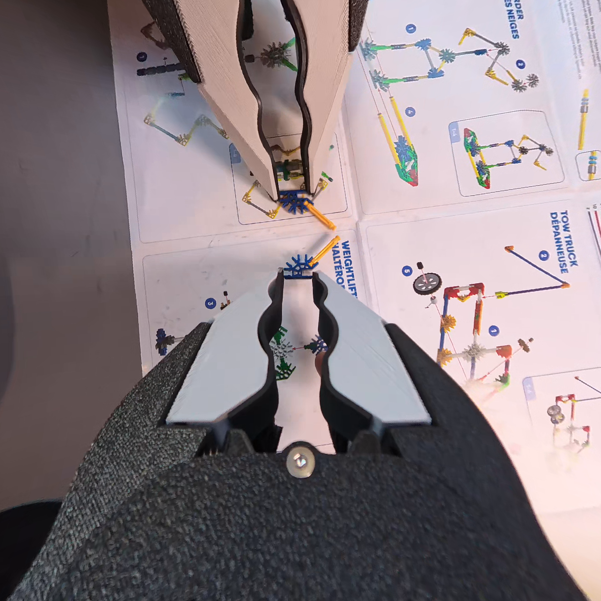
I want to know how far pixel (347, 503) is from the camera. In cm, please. 4.6 cm
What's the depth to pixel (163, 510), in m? 0.045 m
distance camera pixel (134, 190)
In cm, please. 16.1 cm
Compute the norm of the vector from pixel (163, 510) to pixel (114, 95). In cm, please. 23.1 cm
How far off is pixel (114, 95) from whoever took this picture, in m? 0.165 m
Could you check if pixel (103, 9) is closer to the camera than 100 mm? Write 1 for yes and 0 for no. 0
